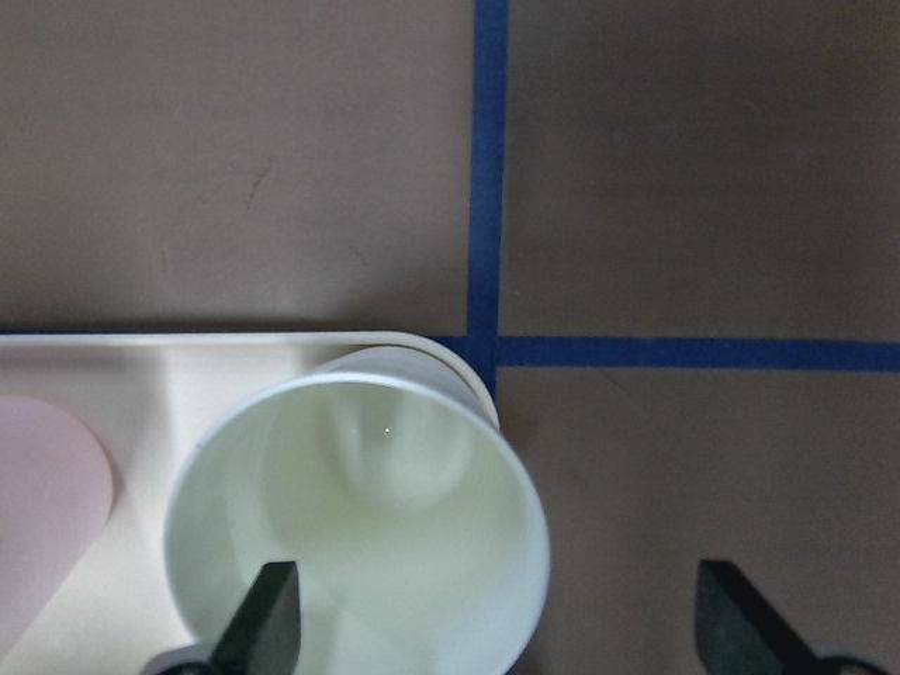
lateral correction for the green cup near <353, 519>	Left
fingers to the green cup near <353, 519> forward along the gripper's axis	5 cm
